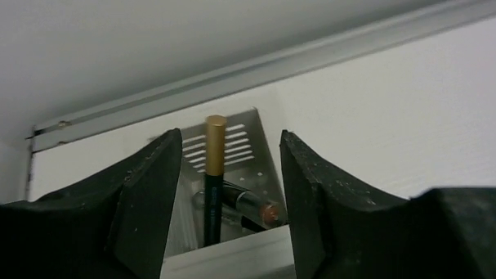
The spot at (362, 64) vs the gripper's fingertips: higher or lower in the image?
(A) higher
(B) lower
A

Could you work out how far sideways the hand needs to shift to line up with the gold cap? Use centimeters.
Left by 1.1 cm

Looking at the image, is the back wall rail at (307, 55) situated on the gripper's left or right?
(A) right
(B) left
A

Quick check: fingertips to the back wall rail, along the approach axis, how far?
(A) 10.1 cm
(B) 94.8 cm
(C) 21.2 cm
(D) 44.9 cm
C

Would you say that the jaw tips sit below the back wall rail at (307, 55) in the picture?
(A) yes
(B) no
A

